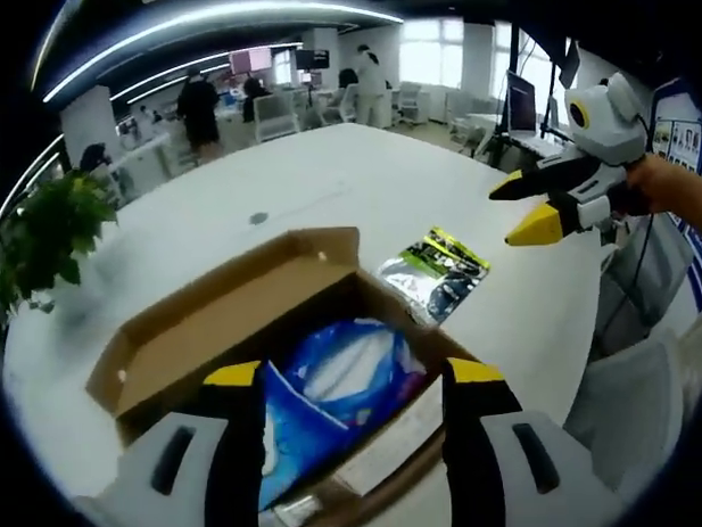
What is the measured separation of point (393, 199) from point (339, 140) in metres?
0.483

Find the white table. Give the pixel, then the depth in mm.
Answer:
(357, 180), 555 mm

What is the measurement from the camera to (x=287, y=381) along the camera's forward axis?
0.594ft

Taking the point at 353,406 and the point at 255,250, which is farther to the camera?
the point at 255,250

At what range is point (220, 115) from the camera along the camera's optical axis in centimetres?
212.6

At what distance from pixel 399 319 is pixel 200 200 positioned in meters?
0.593

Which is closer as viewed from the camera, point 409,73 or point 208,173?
point 208,173

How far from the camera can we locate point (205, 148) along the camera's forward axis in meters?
2.047

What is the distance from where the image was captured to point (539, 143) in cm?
62.7

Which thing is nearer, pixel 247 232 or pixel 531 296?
pixel 531 296

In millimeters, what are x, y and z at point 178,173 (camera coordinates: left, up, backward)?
(2126, 1081, -2232)

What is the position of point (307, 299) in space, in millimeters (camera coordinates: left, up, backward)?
(37, -31, -200)

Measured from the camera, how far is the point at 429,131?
3610 millimetres

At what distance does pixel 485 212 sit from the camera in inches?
17.75

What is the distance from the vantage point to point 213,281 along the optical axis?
282 millimetres

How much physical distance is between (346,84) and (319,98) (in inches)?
26.26

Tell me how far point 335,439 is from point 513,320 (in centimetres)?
26.5

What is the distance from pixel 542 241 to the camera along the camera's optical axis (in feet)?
0.467
